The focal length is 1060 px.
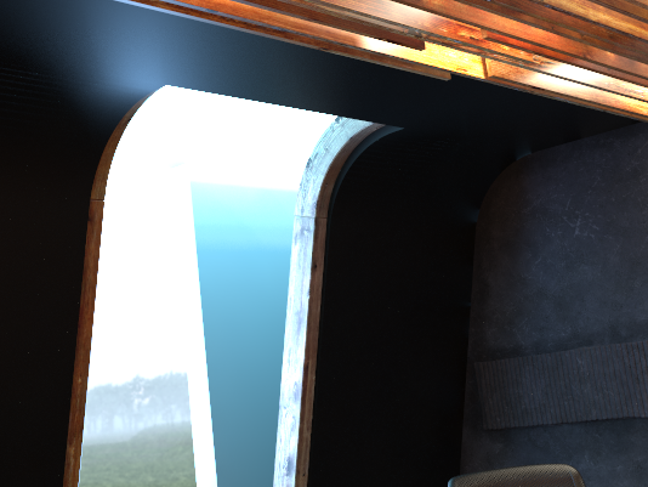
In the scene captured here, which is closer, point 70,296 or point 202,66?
point 202,66

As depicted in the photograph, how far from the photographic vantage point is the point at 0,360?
4.87 m

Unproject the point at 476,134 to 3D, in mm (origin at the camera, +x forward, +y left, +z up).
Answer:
(6510, -924, 670)

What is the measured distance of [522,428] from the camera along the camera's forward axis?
7335mm

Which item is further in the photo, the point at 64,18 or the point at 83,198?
the point at 83,198

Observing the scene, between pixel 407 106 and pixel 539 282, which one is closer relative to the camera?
pixel 407 106

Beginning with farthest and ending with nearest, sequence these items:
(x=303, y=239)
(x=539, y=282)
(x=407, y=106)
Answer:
1. (x=539, y=282)
2. (x=303, y=239)
3. (x=407, y=106)

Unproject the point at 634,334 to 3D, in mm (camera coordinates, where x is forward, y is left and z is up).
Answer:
(6818, -1911, -547)

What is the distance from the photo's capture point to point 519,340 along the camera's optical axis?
736cm

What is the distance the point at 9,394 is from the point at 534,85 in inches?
112

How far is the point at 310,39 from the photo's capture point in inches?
163

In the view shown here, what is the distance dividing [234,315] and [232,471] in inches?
40.4

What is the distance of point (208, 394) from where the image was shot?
7.11 metres

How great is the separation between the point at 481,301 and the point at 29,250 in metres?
3.63

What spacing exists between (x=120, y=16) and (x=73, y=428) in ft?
7.33

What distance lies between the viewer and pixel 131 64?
4.47 metres

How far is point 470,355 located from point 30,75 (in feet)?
13.7

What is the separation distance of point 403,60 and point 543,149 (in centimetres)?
299

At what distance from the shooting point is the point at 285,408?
6513 millimetres

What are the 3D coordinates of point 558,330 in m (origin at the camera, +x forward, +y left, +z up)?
(7.17, -1.53, -0.56)

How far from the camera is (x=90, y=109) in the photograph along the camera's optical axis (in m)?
4.85

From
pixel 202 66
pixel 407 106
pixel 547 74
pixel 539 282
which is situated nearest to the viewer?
pixel 202 66

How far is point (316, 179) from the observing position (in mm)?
6406
